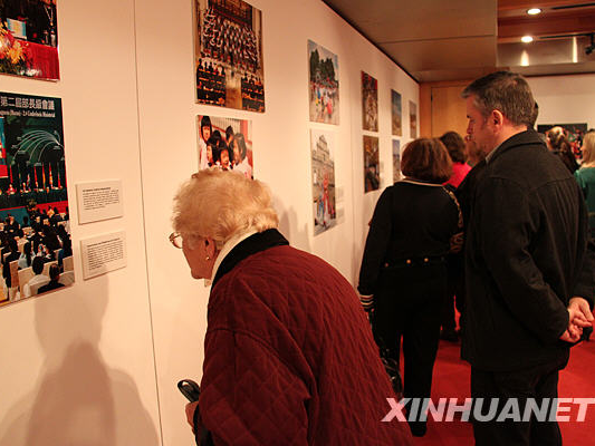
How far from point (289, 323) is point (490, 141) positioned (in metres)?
1.35

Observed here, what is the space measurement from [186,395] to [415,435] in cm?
223

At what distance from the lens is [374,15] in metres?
4.32

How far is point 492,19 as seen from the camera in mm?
4721

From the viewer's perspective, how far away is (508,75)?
2.06 meters

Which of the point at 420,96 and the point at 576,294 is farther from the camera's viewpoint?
the point at 420,96

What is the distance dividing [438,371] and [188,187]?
3.37m

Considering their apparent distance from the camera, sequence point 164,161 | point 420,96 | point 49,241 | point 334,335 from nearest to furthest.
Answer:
point 334,335 < point 49,241 < point 164,161 < point 420,96

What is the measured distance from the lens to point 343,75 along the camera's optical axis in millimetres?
4328

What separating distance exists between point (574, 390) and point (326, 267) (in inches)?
133

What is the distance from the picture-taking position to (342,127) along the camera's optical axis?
4297 millimetres

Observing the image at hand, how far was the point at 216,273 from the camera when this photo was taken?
1.33 m

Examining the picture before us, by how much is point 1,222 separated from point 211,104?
115 cm

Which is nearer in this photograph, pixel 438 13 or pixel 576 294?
pixel 576 294

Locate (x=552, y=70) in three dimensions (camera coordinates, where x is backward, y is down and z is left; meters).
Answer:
(-9.30, -2.76, -4.60)

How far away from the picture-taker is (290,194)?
3.14 metres

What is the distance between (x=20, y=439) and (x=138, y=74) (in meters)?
1.24

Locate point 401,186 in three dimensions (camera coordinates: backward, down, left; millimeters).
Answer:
(-2910, -206, -589)

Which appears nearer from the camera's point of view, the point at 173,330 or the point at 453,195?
the point at 173,330

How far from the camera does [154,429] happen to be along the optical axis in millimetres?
2026

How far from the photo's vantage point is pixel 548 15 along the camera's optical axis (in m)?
7.55

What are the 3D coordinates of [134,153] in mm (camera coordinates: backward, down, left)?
(-1825, -250, 583)

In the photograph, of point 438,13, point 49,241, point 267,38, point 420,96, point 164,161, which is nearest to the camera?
point 49,241
